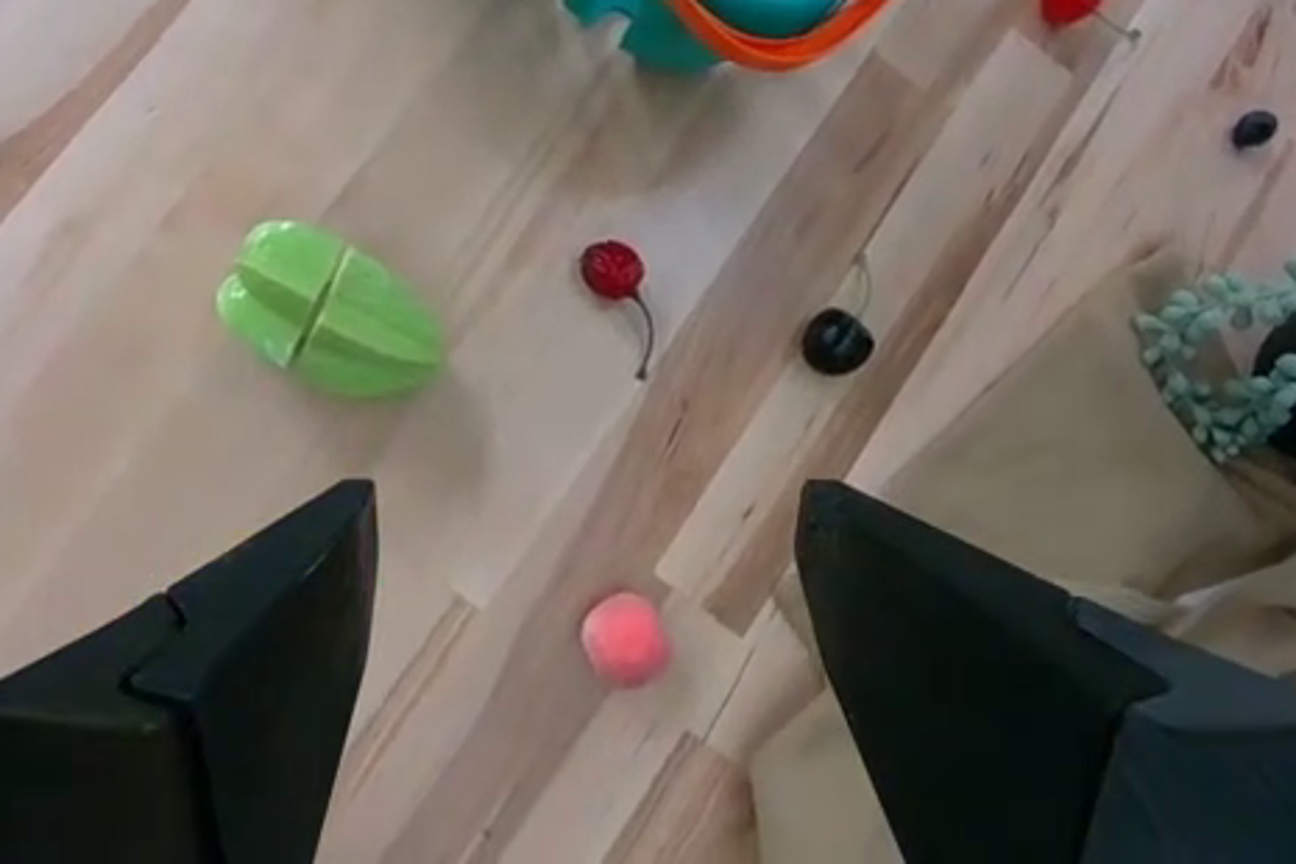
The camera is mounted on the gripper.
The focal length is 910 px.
Suppose a camera move to centre the tan cloth located at (1066, 475) is too large. Which side of centre will the tan cloth located at (1066, 475) end up on, left or right? left
If this photo were flipped upside down, would the red cherry located at (614, 268) appear below the pink ball located at (625, 642)? yes
With the camera turned upside down around its lens axis, which side of the dark cherry located at (837, 335) would the dark ball located at (1252, 129) be on, right or left? left
In a left-to-right scan of the image, is the dark ball located at (1252, 129) met before or after the midpoint? after
